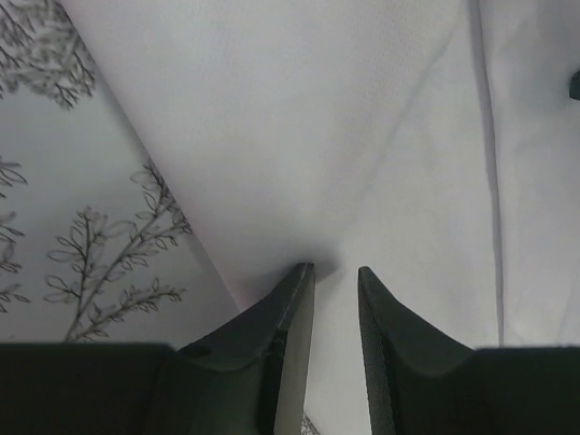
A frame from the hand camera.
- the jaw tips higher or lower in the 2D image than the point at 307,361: higher
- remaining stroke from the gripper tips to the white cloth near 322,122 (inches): 1.1
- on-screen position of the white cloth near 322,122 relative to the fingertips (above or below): above
